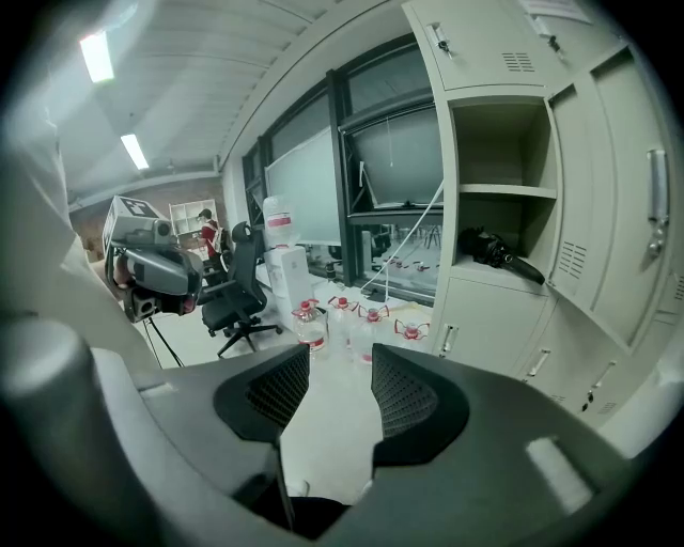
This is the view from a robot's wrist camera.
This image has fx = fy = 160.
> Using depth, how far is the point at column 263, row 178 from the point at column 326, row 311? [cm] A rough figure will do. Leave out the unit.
253
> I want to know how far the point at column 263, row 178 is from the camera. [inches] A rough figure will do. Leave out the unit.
95
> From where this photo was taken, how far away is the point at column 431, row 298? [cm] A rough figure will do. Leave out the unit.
116
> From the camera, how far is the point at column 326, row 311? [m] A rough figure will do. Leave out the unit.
1.24
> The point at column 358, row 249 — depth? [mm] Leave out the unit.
1627
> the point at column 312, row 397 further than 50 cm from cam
Yes
